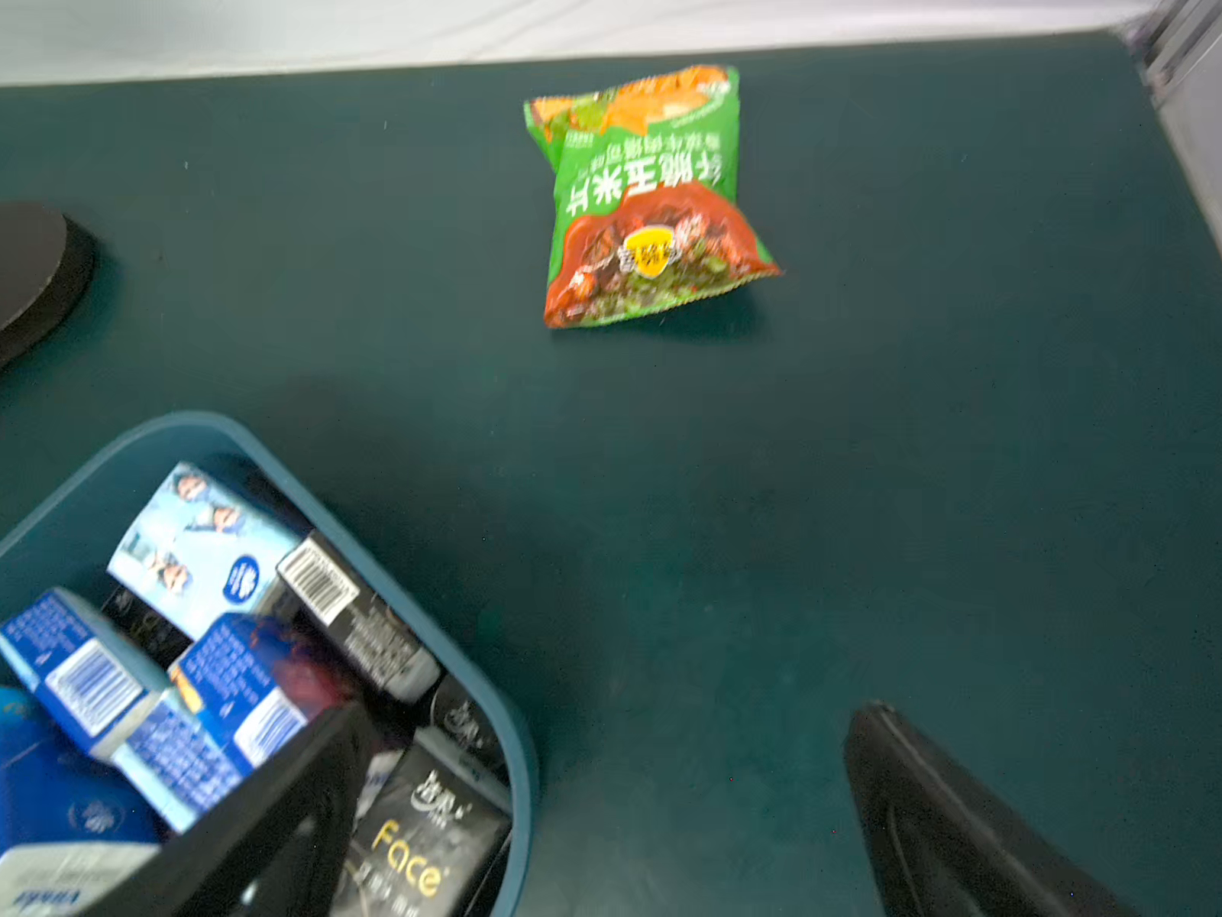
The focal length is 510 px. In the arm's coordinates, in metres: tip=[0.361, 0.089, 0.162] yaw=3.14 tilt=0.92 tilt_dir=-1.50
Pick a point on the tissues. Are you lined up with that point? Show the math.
Tissues: at (203, 548)
Spot straight below the gripper: (618, 733)
Gap right in the image ≈ -0.177 m
Gap up in the image ≈ 0.066 m
Image right, in the arm's axes = (cos(yaw), sin(yaw)) = (cos(3.14), sin(3.14)) = (-1.000, 0.002)
Image up, in the arm's axes = (-sin(yaw), cos(yaw)) = (-0.002, -1.000)
Move = gap right × image right + gap up × image up = -0.177 × (-1.000, 0.002) + 0.066 × (-0.002, -1.000) = (0.177, -0.066) m
Target = tip + move = (0.361, 0.089) + (0.177, -0.066) = (0.538, 0.023) m
Length of the move = √(0.177² + (-0.066)²) = 0.189 m
Lined up (within 0.02 m)? 0.189 ≥ 0.02, so no
